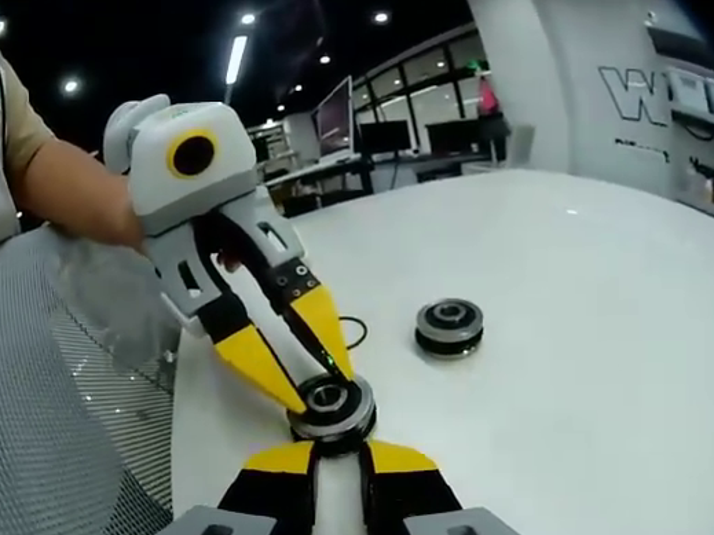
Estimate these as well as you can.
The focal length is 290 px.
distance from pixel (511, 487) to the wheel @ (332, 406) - 8.7cm.
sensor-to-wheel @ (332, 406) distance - 11.7cm.
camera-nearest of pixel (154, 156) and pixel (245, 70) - Pixel (154, 156).
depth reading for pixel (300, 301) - 13.7cm.
